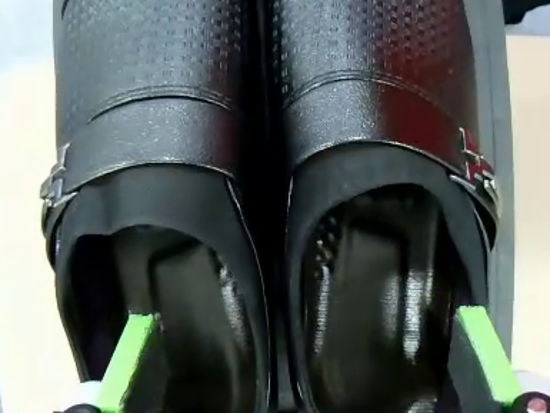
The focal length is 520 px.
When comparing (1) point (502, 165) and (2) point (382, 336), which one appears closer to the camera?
(2) point (382, 336)

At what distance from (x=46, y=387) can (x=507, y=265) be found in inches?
11.36

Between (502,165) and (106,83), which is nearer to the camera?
(106,83)

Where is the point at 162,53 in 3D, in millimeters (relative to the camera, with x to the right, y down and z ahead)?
(-33, -44, 144)

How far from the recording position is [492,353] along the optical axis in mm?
112

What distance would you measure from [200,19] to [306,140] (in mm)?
52

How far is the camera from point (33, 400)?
0.305 m

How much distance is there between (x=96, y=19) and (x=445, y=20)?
0.111 meters

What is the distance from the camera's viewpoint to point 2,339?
0.312 meters

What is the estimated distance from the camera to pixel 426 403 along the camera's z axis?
0.143m

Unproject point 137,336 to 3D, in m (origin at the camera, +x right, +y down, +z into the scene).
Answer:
(-0.035, 0.033, 0.125)

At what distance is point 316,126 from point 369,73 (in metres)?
0.023

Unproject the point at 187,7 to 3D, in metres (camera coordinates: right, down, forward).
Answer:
(-0.027, -0.060, 0.148)

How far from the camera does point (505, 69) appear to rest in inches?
8.58

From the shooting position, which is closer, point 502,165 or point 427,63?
point 427,63

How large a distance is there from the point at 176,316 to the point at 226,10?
0.305 feet

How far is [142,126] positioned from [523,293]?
0.888 ft

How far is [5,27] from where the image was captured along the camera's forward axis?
1.307m

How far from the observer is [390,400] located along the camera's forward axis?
0.467ft

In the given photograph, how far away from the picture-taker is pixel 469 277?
130 millimetres

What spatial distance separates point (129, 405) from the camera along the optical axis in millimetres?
106
